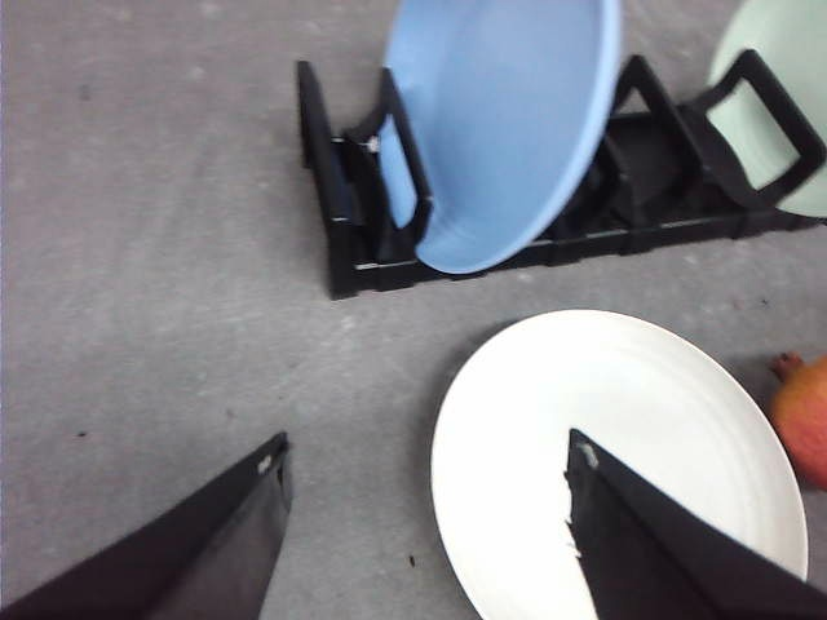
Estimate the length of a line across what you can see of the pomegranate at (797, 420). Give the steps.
True size ≈ 7.0 cm
Endpoints: (797, 354), (797, 474)
Apparent size = 474 - 354 = 120 px
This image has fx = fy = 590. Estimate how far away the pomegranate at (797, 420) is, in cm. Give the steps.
Distance from the camera = focal length · true size / apparent size = 590 · 7.0 / 120 = 34.4 cm
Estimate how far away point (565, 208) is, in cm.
39.3
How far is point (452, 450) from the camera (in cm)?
31.5
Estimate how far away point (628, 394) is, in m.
0.36
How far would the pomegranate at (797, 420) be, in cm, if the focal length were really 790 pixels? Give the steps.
Distance from the camera = focal length · true size / apparent size = 790 · 7.0 / 120 = 46.1 cm
